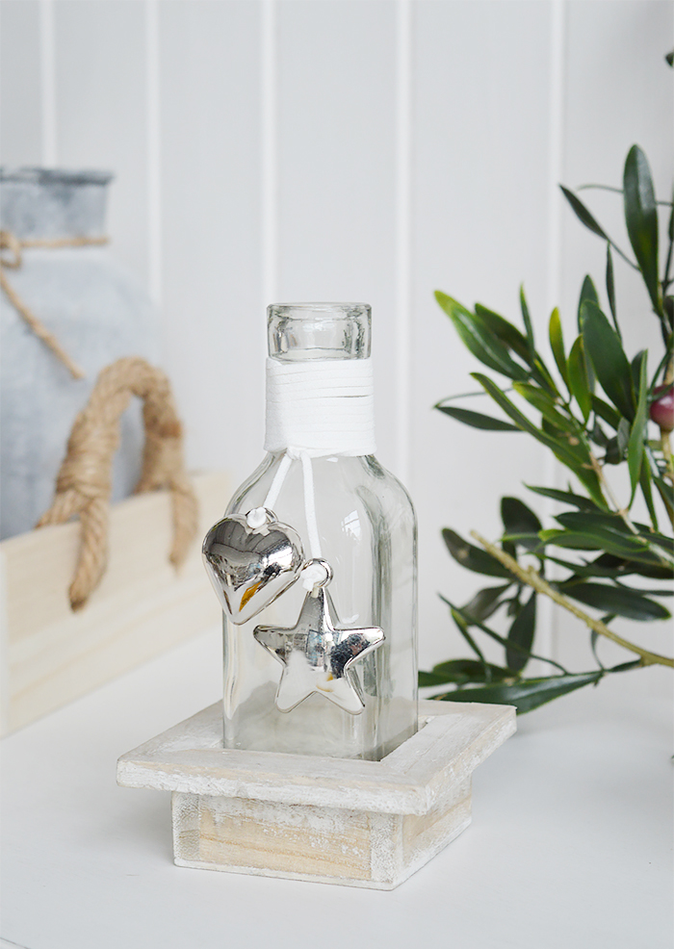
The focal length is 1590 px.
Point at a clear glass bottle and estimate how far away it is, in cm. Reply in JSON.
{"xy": [355, 566], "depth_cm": 49.4}
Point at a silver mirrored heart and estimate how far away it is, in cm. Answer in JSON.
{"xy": [251, 561], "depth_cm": 47.0}
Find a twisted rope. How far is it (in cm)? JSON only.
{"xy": [98, 458], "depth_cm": 67.2}
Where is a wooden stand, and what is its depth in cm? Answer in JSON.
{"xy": [320, 797], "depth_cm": 46.9}
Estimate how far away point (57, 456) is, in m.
0.680
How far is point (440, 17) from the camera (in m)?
0.723
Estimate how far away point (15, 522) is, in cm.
67.0
